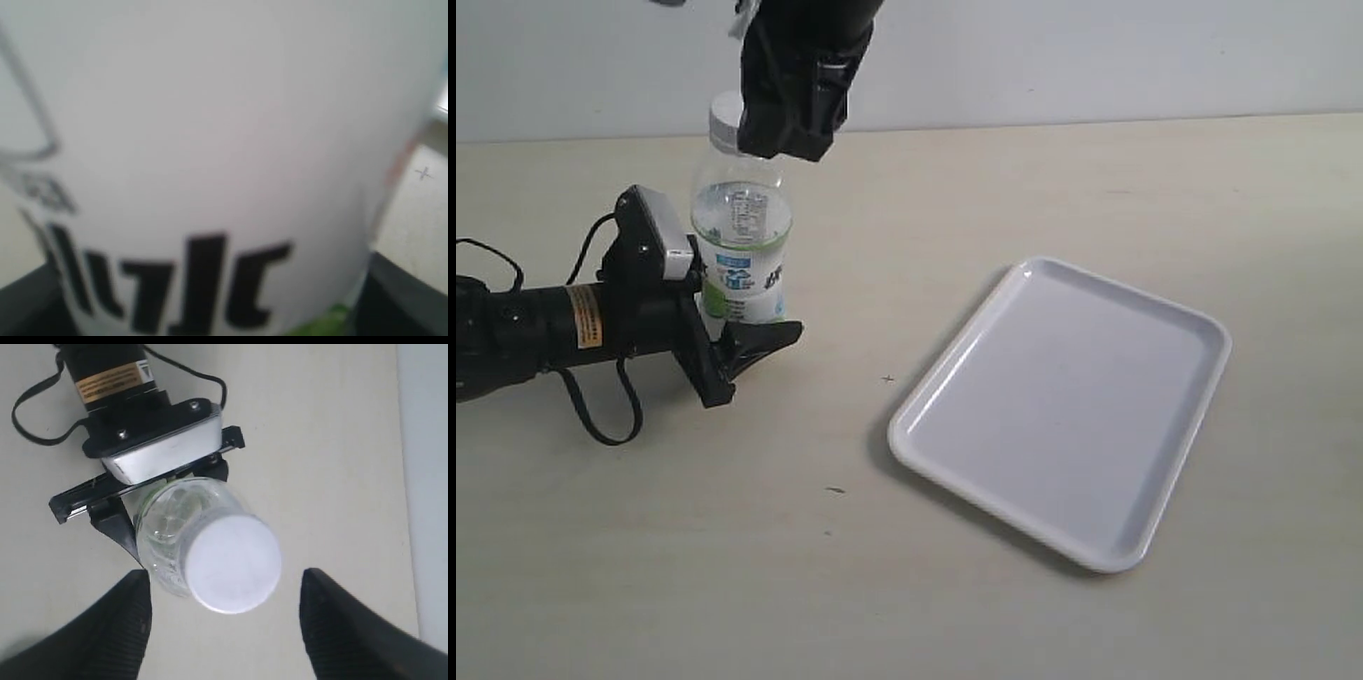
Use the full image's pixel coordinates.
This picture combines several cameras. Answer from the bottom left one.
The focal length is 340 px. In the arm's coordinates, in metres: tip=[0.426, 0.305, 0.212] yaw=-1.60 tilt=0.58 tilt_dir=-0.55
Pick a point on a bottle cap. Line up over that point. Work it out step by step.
Bottle cap: at (230, 564)
Going straight down, the gripper lands at: (220, 592)
Error right in the picture ≈ 0.004 m
Error up in the picture ≈ 0.010 m
Picture right, in the arm's axes = (cos(yaw), sin(yaw)) = (cos(-1.60), sin(-1.60)) = (-0.029, -1.000)
Picture up, in the arm's axes = (-sin(yaw), cos(yaw)) = (1.000, -0.029)
Move = error right × picture right + error up × picture up = 0.004 × (-0.029, -1.000) + 0.010 × (1.000, -0.029) = (0.010, -0.004) m
New position = tip + move = (0.426, 0.305) + (0.010, -0.004) = (0.436, 0.301) m
Length of the move = √(0.010² + (-0.004)²) = 0.011 m
Already lined up (within 0.02 m)? 0.011 < 0.02, so yes
